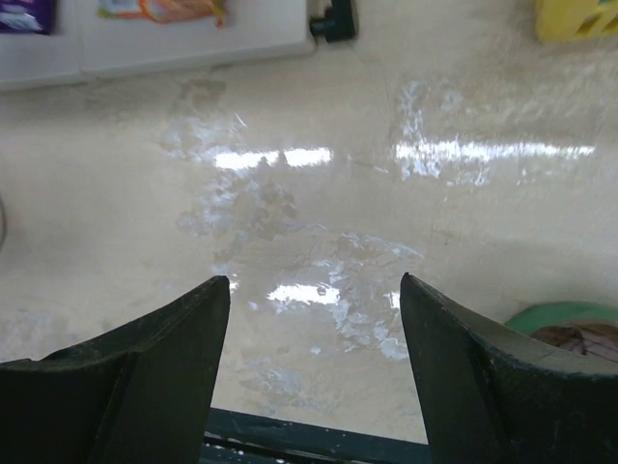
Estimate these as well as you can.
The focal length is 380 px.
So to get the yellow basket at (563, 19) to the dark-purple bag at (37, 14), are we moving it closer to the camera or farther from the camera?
farther
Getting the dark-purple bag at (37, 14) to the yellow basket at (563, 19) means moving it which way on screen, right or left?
right
